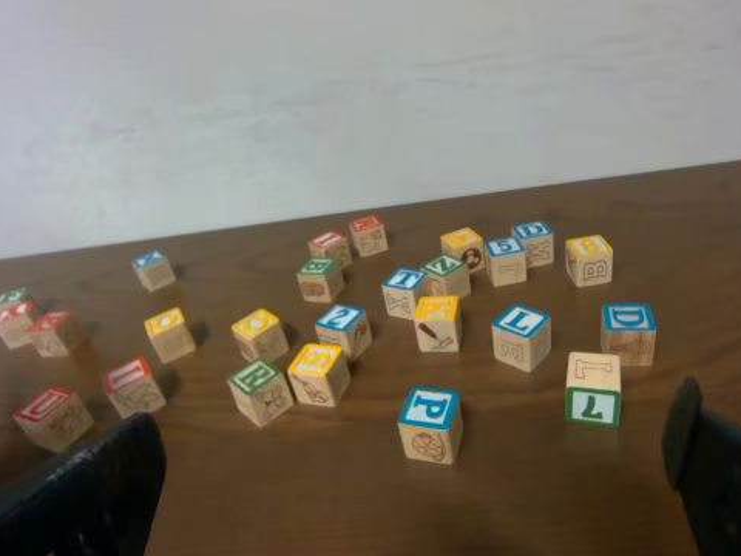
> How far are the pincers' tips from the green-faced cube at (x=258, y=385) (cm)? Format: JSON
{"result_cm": 25.8}
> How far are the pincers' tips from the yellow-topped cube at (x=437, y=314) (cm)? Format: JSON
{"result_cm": 27.1}
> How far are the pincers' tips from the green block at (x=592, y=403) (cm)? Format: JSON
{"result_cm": 22.5}
